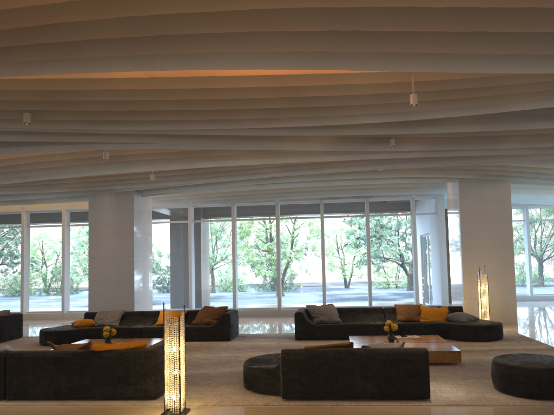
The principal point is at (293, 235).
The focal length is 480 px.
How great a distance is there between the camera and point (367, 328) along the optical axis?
962 centimetres

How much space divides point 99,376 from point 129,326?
4.70 meters

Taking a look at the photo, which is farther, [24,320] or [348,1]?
[24,320]

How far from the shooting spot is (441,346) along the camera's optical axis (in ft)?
24.7

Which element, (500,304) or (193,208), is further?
(193,208)

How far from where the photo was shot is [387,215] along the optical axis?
48.0 ft

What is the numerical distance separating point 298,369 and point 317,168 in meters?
5.59

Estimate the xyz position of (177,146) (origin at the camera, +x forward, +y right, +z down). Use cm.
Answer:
(786, -190, -146)

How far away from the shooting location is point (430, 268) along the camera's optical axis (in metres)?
14.5

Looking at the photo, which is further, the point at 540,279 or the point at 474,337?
the point at 540,279

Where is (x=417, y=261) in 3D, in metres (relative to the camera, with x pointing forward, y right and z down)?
(14.52, 3.76, 0.79)

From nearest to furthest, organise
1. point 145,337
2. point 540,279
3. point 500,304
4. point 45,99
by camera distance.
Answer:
point 45,99, point 145,337, point 500,304, point 540,279

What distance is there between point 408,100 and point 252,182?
19.0 ft

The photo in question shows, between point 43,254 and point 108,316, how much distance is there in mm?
6576

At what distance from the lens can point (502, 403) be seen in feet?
16.9

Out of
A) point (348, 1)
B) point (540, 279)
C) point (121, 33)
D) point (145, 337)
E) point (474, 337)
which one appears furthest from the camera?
point (540, 279)

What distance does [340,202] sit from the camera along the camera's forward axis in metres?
14.8

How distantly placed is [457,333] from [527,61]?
564cm

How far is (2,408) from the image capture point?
548 centimetres

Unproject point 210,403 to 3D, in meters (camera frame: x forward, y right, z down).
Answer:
(5.42, -0.94, 1.91)

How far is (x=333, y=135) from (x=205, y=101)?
7.84 feet

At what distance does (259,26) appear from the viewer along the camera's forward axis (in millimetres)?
4311

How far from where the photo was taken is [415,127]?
7.27 metres
